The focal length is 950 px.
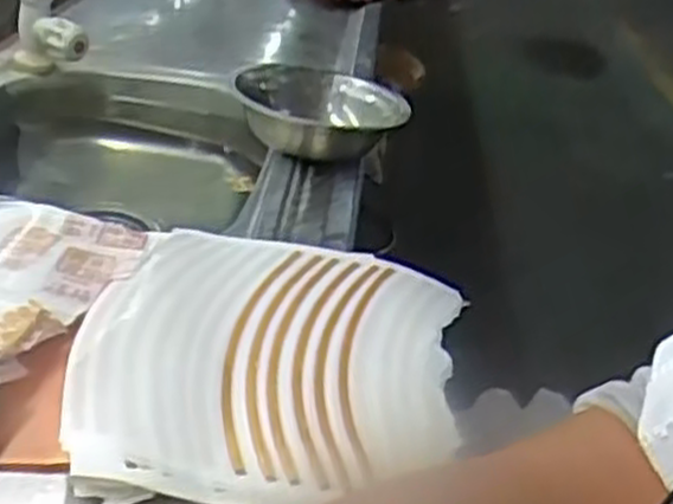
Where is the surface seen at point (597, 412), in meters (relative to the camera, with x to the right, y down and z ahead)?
(0.104, 0.064, 0.386)

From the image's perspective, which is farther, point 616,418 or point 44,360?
point 44,360

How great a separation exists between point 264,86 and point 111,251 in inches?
11.88

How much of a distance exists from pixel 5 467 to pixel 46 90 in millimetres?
664

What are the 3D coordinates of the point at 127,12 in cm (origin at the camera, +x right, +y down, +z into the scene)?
(-31.2, -35.8, 141.4)

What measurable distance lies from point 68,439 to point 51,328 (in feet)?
0.331

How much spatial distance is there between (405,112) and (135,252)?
0.338 meters

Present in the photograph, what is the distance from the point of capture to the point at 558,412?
117.3 centimetres

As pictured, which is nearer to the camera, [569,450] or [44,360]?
[569,450]

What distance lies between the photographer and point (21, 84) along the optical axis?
3.297ft

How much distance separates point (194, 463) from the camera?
0.451 meters

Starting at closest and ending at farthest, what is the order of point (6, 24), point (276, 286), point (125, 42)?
1. point (276, 286)
2. point (6, 24)
3. point (125, 42)

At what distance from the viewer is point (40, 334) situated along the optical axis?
0.516m

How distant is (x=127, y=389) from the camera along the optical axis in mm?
492

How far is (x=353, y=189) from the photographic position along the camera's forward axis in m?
0.796

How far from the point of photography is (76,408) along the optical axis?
466 mm

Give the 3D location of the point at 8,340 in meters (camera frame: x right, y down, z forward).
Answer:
(-0.174, 0.047, 0.500)

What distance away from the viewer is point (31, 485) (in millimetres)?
450

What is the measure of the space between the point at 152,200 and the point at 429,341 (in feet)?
1.488

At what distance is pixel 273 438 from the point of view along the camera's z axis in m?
0.477

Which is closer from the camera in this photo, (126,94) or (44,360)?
(44,360)

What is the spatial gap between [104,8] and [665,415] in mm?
1126

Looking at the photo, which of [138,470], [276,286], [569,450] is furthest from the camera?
[276,286]
